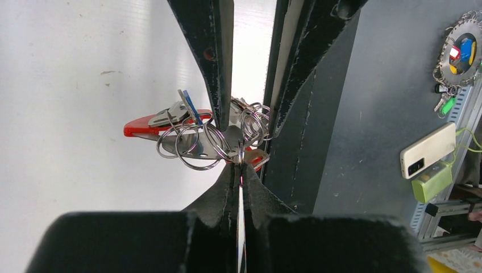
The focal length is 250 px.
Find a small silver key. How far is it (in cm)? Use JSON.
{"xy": [445, 96], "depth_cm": 55.8}
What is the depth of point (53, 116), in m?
0.321
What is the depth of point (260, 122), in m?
0.155
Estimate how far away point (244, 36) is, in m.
0.372
